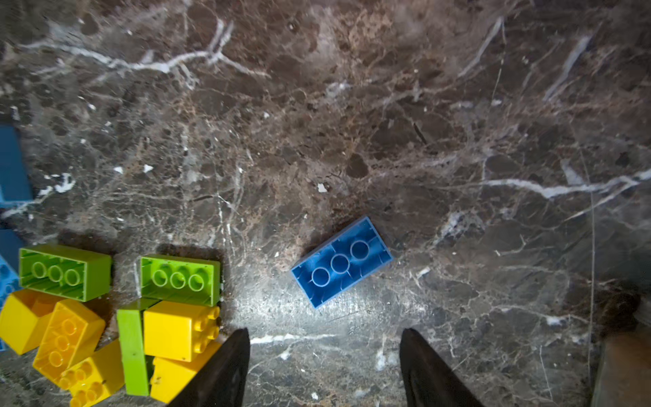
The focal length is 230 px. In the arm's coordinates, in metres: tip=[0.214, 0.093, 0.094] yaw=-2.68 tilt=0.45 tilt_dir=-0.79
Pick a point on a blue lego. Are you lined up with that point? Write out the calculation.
Blue lego: at (353, 253)
Where the gripper would land: (335, 282)
Gap right in the image ≈ 0.013 m
Gap up in the image ≈ 0.019 m
Image right, in the arm's axes = (cos(yaw), sin(yaw)) = (cos(-2.68), sin(-2.68)) = (-0.895, -0.445)
Image up, in the arm's axes = (-sin(yaw), cos(yaw)) = (0.445, -0.895)
Move = gap right · image right + gap up · image up = 0.013 · (-0.895, -0.445) + 0.019 · (0.445, -0.895) = (-0.003, -0.023) m
Goal = tip + move = (0.214, 0.093) + (-0.003, -0.023) = (0.211, 0.070) m
Length of the move = √((-0.003)² + (-0.023)²) = 0.023 m
Lined up (within 0.02 m)? 0.023 ≥ 0.02, so no
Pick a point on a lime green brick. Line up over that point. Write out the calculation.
Lime green brick: at (66, 272)
Where the gripper would land: (335, 282)
Gap right in the image ≈ -0.220 m
Gap up in the image ≈ 0.000 m
Image right, in the arm's axes = (cos(yaw), sin(yaw)) = (cos(-2.68), sin(-2.68)) = (-0.895, -0.445)
Image up, in the arm's axes = (-sin(yaw), cos(yaw)) = (0.445, -0.895)
Move = gap right · image right + gap up · image up = -0.220 · (-0.895, -0.445) + 0.000 · (0.445, -0.895) = (0.197, 0.098) m
Goal = tip + move = (0.214, 0.093) + (0.197, 0.098) = (0.411, 0.191) m
Length of the move = √(0.197² + 0.098²) = 0.220 m
Already lined up (within 0.02 m)? 0.220 ≥ 0.02, so no
